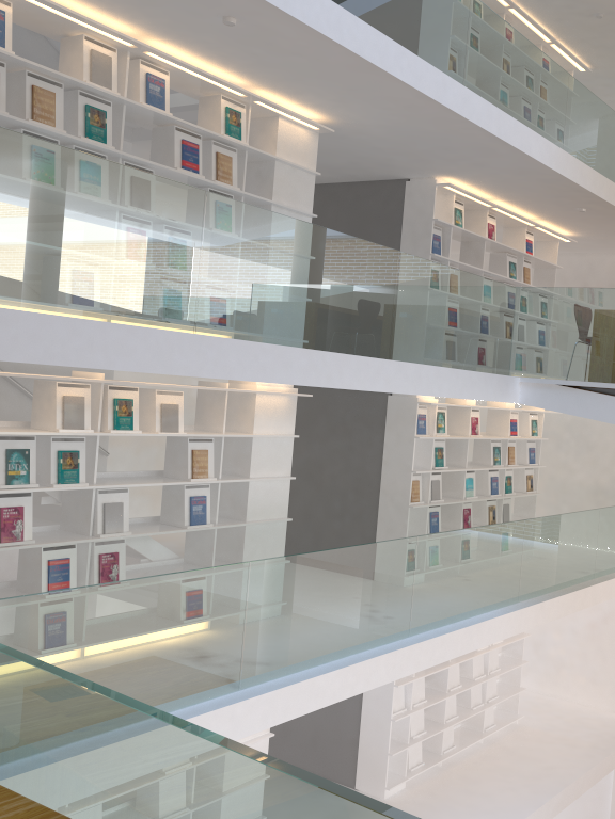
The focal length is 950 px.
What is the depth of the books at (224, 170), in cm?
659.2
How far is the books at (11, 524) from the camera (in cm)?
541.3
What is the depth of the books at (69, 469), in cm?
570.2
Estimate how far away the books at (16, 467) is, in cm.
541.7
